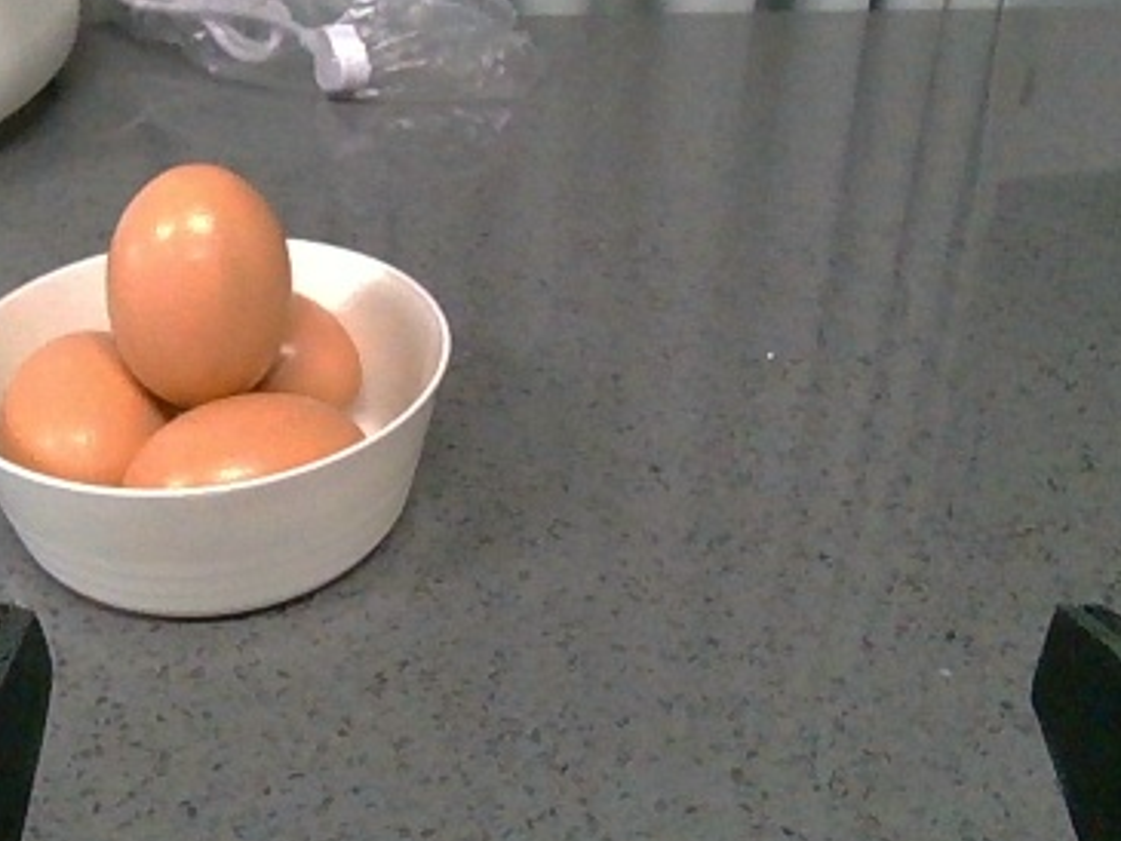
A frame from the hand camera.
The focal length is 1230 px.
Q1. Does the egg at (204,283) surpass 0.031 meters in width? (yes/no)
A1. yes

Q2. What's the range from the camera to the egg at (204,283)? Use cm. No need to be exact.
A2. 27 centimeters

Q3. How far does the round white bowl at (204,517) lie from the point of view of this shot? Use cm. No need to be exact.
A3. 25 centimeters

